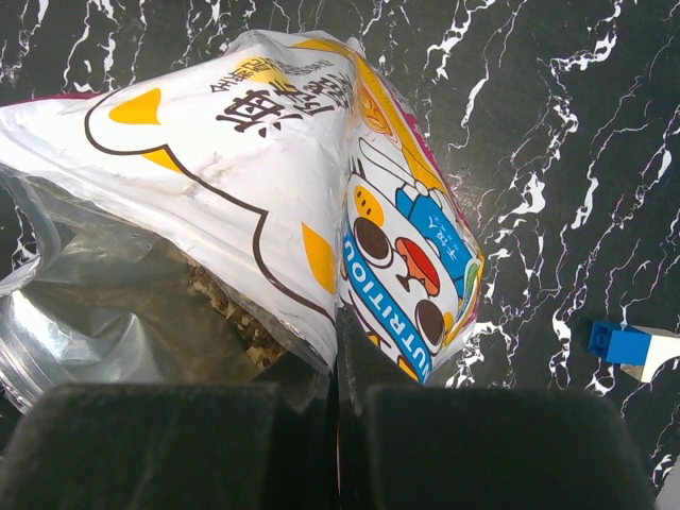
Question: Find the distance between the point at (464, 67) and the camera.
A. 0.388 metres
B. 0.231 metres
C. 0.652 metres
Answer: A

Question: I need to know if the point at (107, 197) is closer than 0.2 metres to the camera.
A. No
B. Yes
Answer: B

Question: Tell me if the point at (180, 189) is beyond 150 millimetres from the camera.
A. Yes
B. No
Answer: B

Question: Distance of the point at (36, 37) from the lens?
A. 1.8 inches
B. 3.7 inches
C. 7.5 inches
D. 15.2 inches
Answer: D

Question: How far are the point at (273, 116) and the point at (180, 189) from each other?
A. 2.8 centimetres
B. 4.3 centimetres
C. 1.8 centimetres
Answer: B

